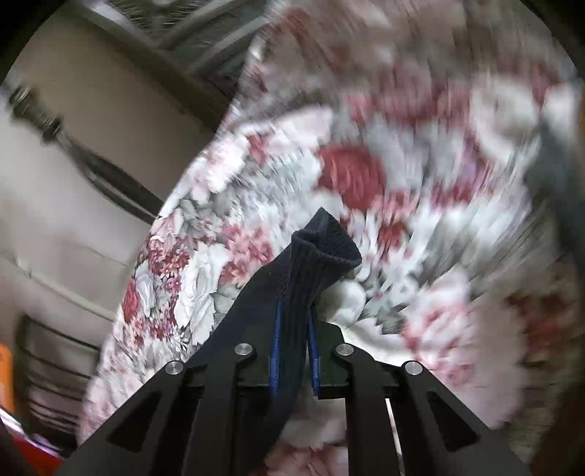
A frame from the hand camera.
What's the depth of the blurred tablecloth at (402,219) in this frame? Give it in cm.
14
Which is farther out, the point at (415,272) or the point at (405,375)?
point at (415,272)
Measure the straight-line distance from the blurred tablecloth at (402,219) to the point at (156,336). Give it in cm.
29
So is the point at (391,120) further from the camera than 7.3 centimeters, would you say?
Yes.
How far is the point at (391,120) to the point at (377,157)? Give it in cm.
5
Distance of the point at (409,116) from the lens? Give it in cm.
16
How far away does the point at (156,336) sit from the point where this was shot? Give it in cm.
23
